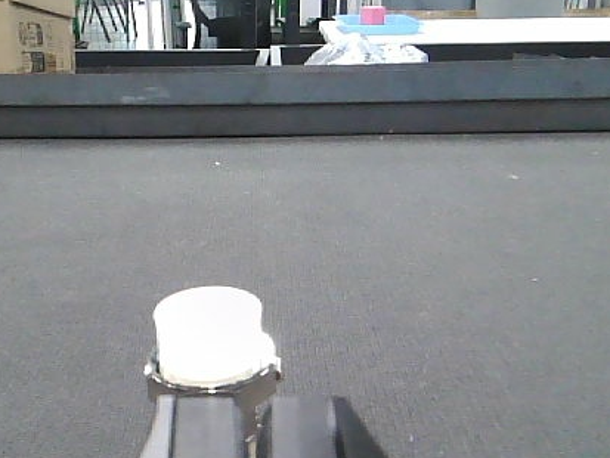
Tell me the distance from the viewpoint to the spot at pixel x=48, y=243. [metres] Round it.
around 0.58 m

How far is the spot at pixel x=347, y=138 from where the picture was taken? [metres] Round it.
around 0.88 m

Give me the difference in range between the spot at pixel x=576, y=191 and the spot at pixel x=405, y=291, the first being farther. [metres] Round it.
around 0.20 m

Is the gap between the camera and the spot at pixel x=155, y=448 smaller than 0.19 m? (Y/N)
Y

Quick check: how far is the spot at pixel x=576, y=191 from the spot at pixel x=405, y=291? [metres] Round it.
around 0.28 m

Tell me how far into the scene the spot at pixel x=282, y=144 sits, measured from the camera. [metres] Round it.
around 0.86 m

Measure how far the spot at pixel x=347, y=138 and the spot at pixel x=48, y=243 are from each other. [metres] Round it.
around 0.41 m

